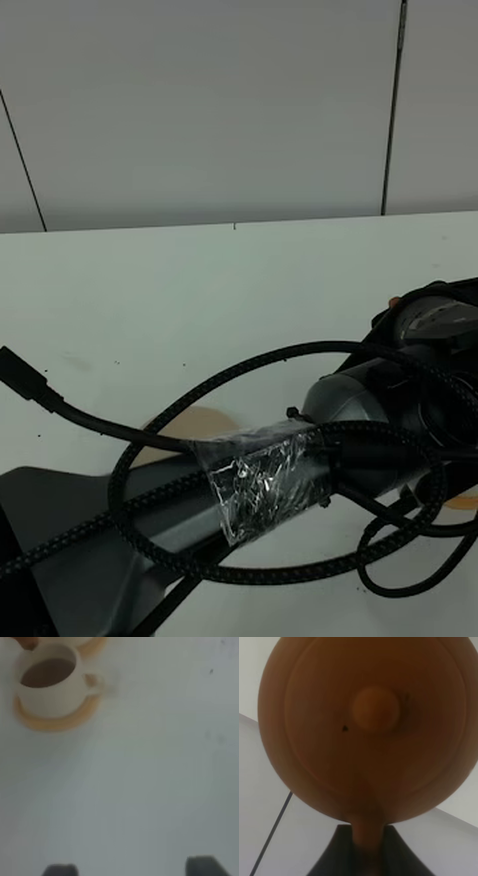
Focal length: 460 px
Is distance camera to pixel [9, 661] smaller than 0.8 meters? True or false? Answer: true
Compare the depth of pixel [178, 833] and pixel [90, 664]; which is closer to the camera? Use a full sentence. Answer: Looking at pixel [178, 833] and pixel [90, 664], what sits nearer the lens is pixel [178, 833].
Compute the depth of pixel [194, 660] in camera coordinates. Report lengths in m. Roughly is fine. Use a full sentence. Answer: The camera's distance to pixel [194, 660] comes out to 0.52 meters.
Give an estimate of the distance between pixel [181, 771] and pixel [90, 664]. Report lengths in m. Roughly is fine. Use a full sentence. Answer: Going straight from pixel [181, 771] to pixel [90, 664] covers 0.18 meters.
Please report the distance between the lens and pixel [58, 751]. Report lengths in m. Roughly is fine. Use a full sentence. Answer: The depth of pixel [58, 751] is 0.45 meters.
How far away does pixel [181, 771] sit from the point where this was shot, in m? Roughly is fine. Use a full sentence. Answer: The z-distance from the camera to pixel [181, 771] is 0.43 meters.
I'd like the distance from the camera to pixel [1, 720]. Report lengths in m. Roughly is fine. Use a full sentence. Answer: In this image, the depth of pixel [1, 720] is roughly 0.48 meters.
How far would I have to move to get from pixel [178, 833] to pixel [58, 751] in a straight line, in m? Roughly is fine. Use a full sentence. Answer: The estimated distance from pixel [58, 751] to pixel [178, 833] is 0.14 meters.
